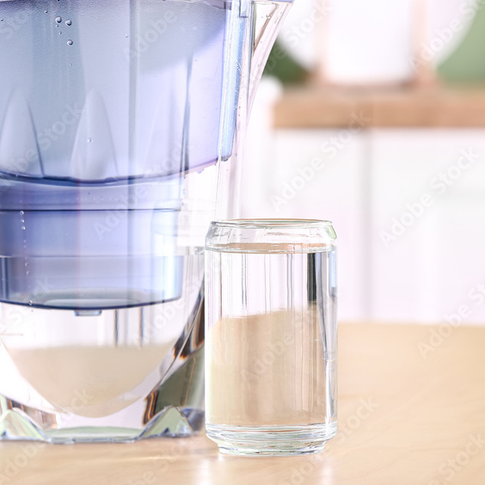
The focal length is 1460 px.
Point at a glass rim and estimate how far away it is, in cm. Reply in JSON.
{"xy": [271, 224], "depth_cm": 74.7}
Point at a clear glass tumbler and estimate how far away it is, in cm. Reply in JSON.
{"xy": [270, 336], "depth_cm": 74.9}
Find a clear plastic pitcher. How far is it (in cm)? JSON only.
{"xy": [59, 182], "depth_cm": 77.3}
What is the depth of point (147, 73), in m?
0.775
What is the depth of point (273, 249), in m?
0.752
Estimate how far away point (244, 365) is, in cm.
75.0
